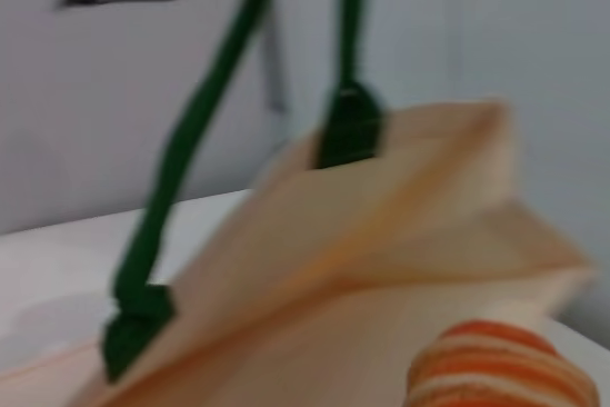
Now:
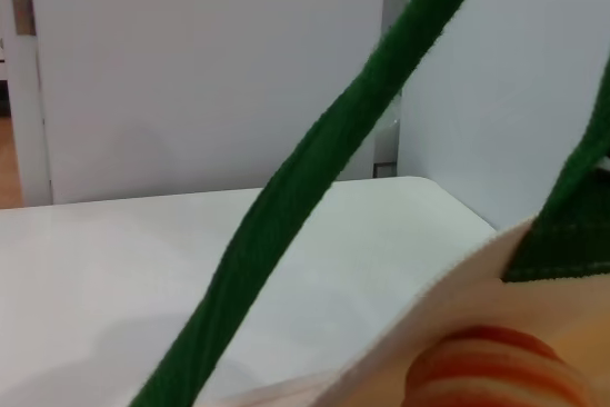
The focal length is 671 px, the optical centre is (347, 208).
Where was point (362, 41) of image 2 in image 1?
[264, 66]
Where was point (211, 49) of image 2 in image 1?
[129, 83]
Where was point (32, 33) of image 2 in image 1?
out of view
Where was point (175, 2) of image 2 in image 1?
[92, 44]
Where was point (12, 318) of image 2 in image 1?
out of view
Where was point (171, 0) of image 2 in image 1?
[89, 43]
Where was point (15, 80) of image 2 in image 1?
out of view
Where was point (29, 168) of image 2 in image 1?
out of view
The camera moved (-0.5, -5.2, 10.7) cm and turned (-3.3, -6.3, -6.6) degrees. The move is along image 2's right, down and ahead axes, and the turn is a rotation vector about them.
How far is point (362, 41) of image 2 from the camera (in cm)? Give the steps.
In image 1: (264, 66)
Lens distortion: small
With the camera's turn undone = (264, 66) rotated by (3.3, 6.3, 6.6) degrees = (357, 22)
Parallax in y = 22 − 41 = -19 px
Pixels from centre = 22 − 208 = -186 px
Depth = (focal length × move down − pixels from centre × move ahead) / parallax = (671 × (-5.2) − (-186) × 10.7) / (-19) = (-3489.2 − (-1990.2)) / (-19) = -1499 / (-19) = 78.9 cm
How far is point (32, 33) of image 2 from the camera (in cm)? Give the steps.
In image 1: out of view, so can't triangulate
Depth by eye ≈ 65.3 cm
